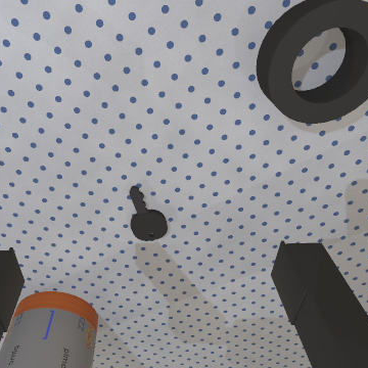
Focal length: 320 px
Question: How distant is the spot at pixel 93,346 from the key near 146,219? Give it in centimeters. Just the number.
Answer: 11.7

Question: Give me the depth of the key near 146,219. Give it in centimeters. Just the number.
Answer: 20.6

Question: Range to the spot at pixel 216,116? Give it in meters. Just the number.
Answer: 0.176

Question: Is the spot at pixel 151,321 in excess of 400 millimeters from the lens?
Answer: No

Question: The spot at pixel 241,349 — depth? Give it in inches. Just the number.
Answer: 12.1

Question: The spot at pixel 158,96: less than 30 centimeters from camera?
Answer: Yes

